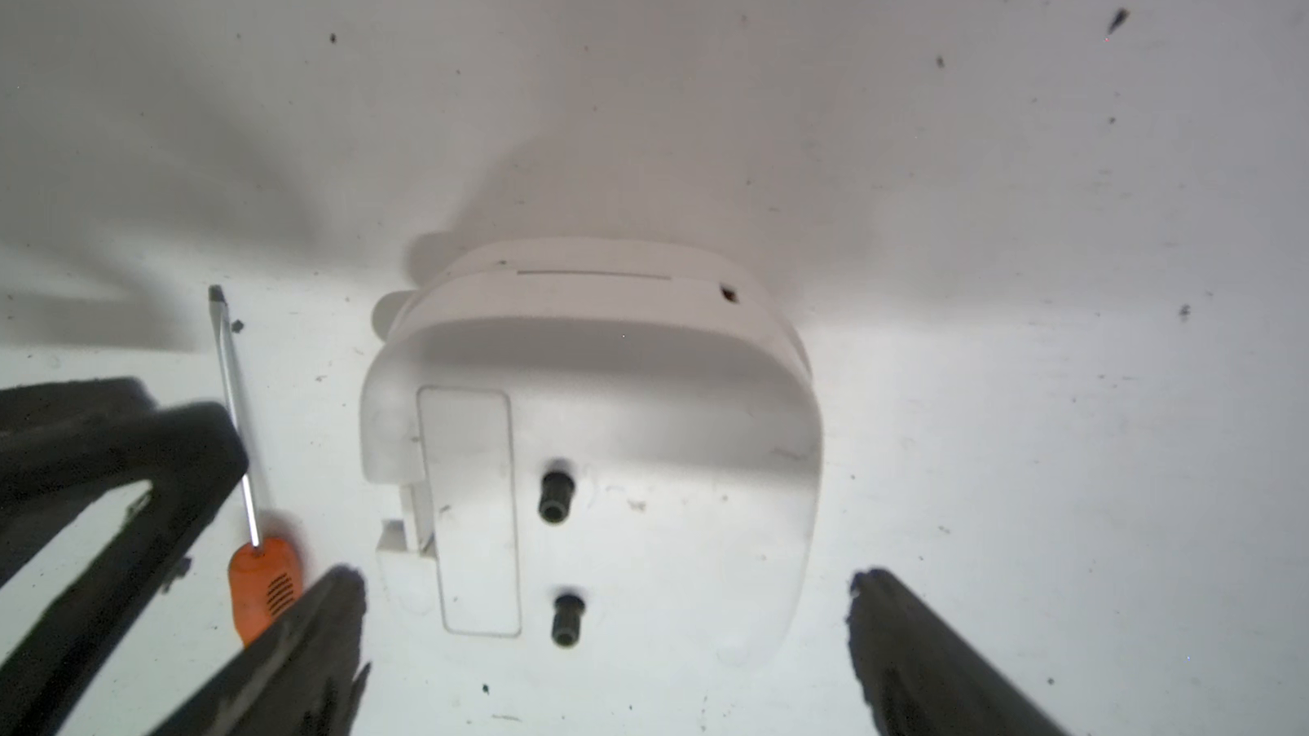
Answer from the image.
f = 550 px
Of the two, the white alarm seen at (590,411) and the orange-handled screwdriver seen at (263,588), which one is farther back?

the orange-handled screwdriver

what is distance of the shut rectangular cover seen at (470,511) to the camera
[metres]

0.110 metres

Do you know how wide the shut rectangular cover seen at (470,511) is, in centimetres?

1.7 centimetres

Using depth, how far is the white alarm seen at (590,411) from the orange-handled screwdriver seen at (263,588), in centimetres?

12.6 centimetres

